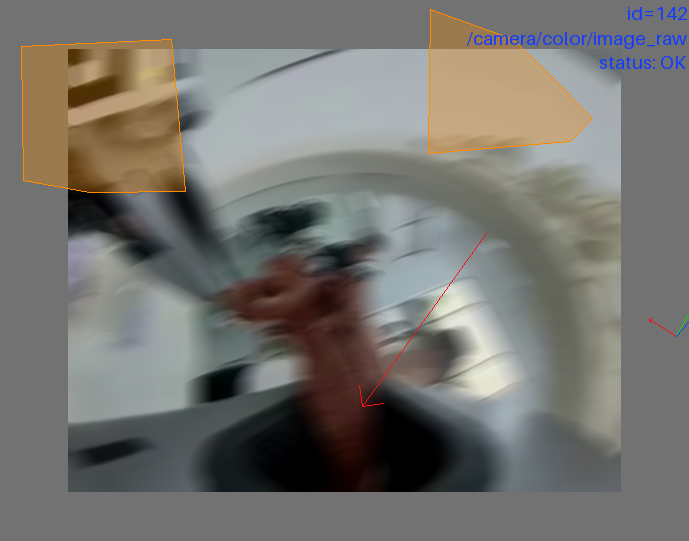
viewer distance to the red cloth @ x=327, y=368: 8.6 centimeters
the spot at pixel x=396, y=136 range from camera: 21.9 centimeters
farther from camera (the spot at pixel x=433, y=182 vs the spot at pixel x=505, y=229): the spot at pixel x=433, y=182
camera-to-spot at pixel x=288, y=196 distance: 28.5 centimeters
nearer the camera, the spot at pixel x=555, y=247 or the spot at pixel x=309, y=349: the spot at pixel x=309, y=349
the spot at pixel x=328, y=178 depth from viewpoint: 25.7 centimeters
